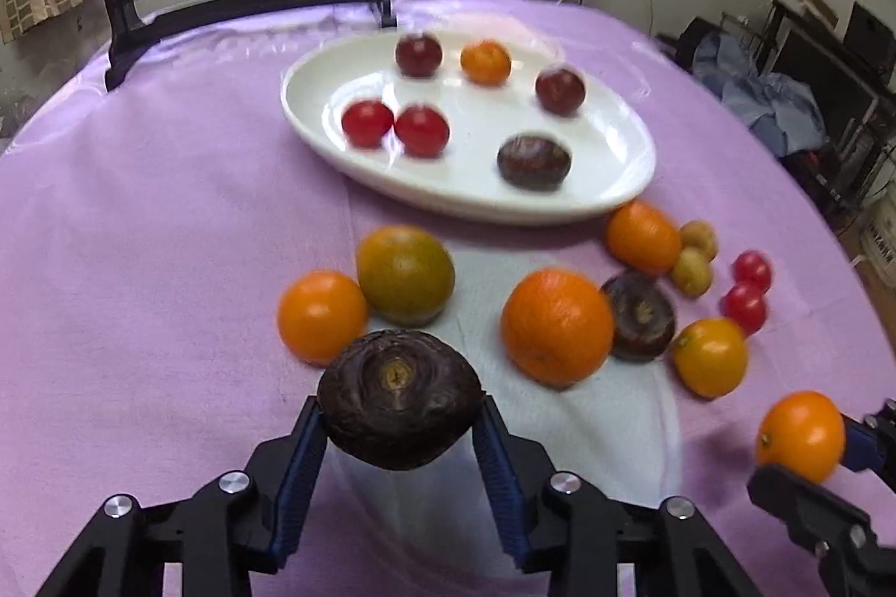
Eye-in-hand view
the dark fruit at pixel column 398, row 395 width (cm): 4.3
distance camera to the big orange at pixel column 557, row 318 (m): 0.132
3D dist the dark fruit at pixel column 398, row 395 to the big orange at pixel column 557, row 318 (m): 0.064
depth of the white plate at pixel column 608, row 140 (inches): 9.8
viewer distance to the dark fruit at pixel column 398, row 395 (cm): 10.7
